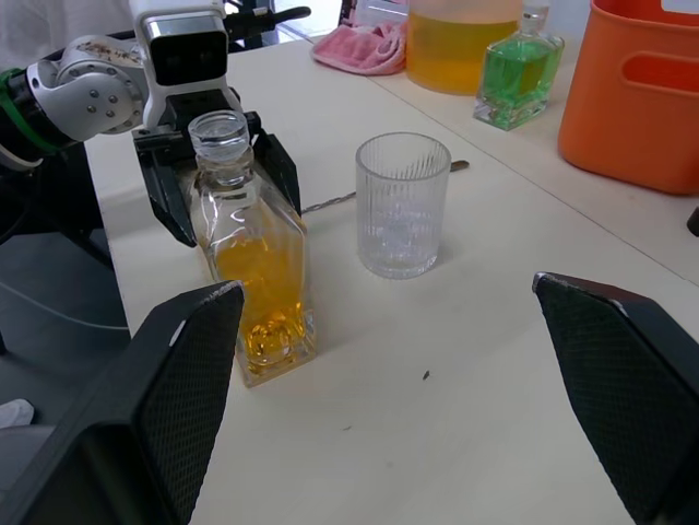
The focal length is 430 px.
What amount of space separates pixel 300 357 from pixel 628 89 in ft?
1.187

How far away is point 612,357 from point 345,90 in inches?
23.59

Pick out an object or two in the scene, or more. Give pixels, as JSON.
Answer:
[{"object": "glossy clear glass square bottle", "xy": [249, 264]}, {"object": "ribbed see-through glass", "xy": [402, 205]}]

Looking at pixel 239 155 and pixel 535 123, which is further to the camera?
pixel 535 123

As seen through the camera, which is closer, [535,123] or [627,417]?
[627,417]

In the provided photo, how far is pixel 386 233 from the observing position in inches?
12.36

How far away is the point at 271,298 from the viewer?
23.9 cm

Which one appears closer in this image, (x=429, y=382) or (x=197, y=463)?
(x=197, y=463)

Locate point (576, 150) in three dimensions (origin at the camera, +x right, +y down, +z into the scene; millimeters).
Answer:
(232, -111, 437)

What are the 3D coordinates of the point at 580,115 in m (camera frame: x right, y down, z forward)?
(0.225, -0.140, 0.417)

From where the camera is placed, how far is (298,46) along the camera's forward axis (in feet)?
2.447

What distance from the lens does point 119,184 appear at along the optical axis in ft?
1.449

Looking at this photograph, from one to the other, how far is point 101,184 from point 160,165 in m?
0.249

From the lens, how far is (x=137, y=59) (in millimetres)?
302

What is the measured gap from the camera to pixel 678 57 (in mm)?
341

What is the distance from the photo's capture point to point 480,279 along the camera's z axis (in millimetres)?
342

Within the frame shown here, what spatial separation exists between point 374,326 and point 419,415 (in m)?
0.072

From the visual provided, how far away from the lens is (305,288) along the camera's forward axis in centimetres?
25.2
